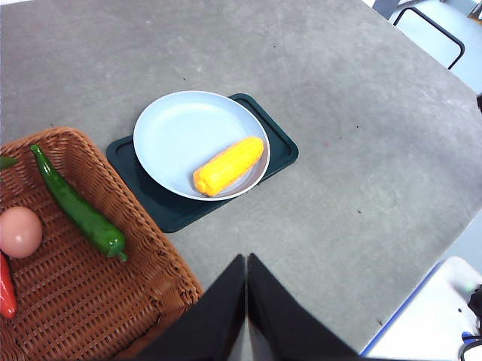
in the image, relative to the green pepper, is the corn left or right?
Answer:
Right
Is the width of the corn over 9.2 centimeters? Answer yes or no.
Answer:
No
For the basket at <68, 301> to end up at the corn, does it shift right or left?
Answer:
Right
Going by the picture alone, is the green pepper up or down from the basket at <68, 301>? One word.
Answer:
Up
If the robot picked up the corn and carried it over to the basket at <68, 301>, would it move up or down in the image?
Answer:
Down
